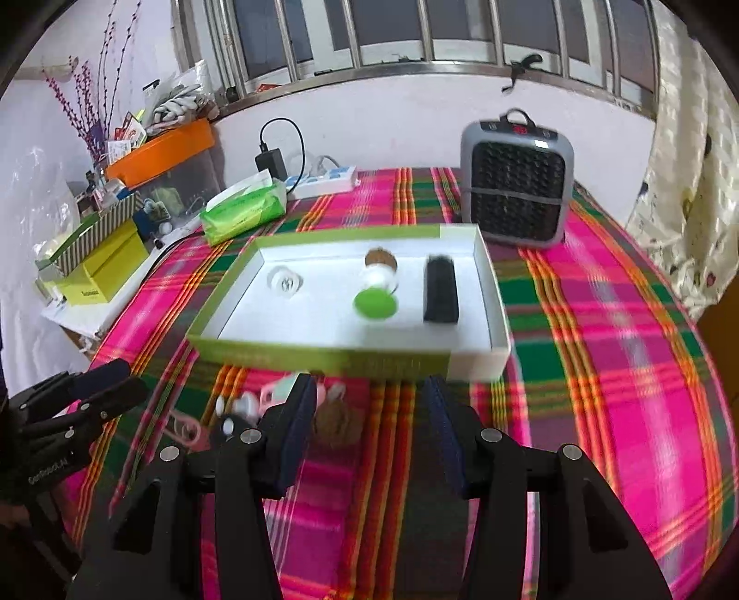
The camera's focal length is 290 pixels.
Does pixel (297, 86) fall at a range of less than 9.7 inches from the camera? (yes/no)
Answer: no
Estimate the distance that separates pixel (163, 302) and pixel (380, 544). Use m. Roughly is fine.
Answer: 0.36 metres
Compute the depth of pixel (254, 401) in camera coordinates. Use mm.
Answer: 170 millimetres
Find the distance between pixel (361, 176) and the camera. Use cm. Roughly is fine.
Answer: 50 centimetres
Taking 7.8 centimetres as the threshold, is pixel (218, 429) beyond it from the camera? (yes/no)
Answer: yes
